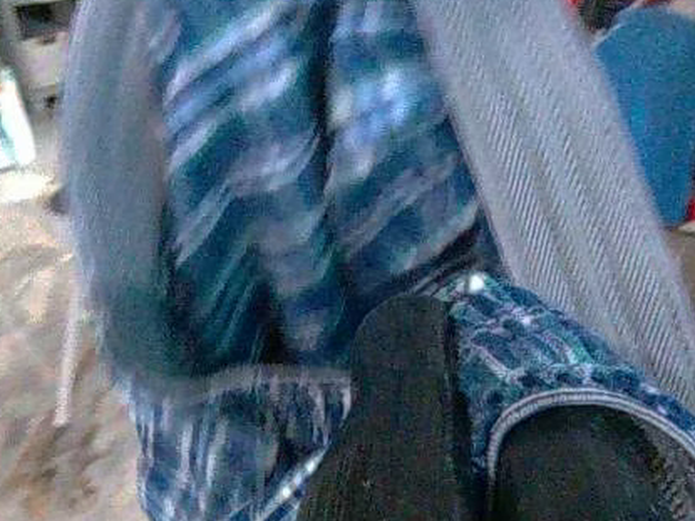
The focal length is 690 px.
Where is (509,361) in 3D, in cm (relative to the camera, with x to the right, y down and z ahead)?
(1.7, 1.1, 7.1)

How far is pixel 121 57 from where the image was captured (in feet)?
0.541

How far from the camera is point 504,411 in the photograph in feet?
0.211

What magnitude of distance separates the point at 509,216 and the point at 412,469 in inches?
2.21

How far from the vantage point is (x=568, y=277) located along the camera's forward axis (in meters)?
0.099

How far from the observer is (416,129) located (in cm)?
11.5

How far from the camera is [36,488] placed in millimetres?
1049

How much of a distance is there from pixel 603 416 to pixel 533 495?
0.012 metres

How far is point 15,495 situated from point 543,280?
1126mm

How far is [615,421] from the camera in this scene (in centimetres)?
6.2

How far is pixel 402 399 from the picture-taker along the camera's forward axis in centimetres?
6.4

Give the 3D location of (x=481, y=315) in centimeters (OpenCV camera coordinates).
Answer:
(1.7, 0.7, 8.4)

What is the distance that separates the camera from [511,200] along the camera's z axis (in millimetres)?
104

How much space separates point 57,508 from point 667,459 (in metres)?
1.114

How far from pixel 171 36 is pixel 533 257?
95 millimetres

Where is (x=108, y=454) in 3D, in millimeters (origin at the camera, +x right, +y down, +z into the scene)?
(-376, 309, 1101)

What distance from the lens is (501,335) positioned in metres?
0.077
